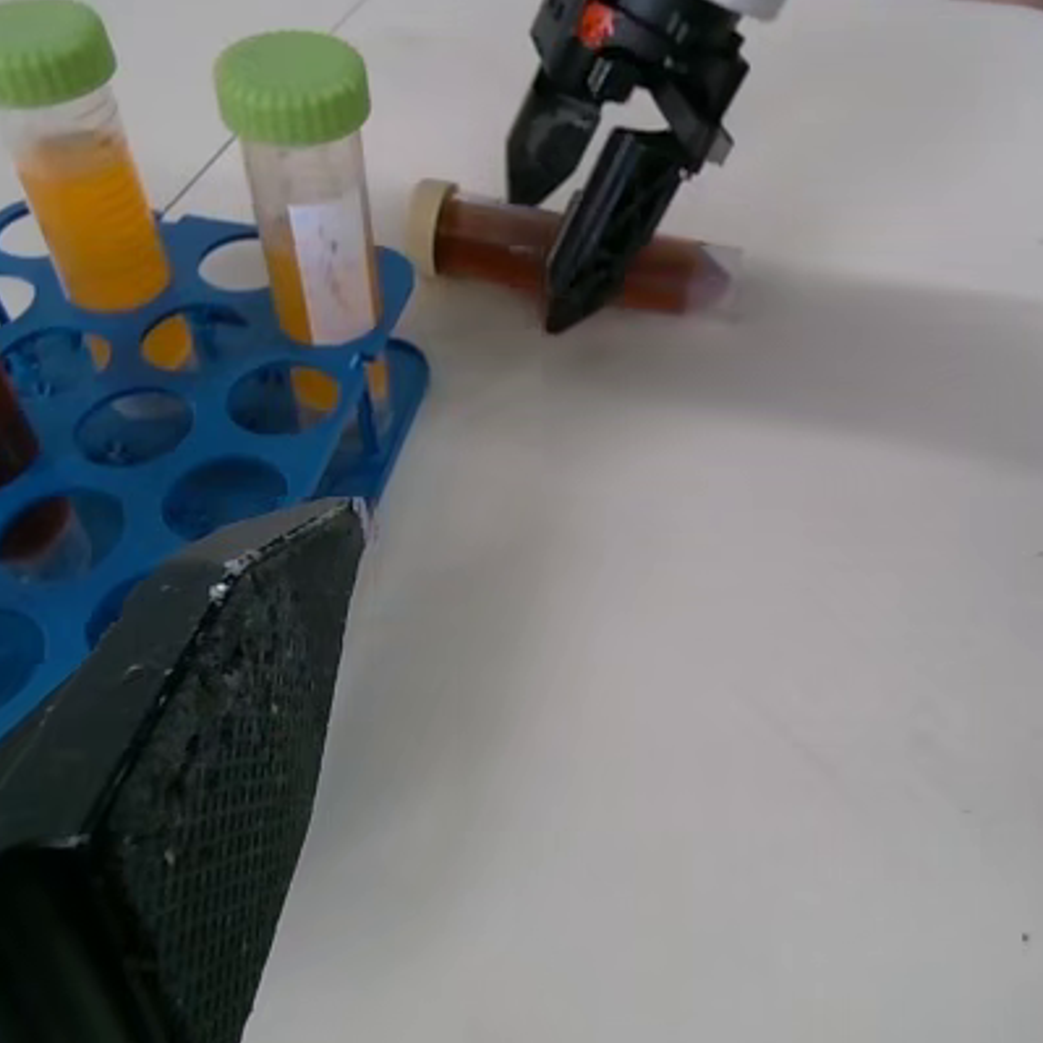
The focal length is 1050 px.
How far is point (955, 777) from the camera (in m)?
0.257
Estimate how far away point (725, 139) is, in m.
0.322
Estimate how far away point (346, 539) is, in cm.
9.6
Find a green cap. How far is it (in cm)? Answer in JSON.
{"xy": [291, 87], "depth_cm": 23.5}
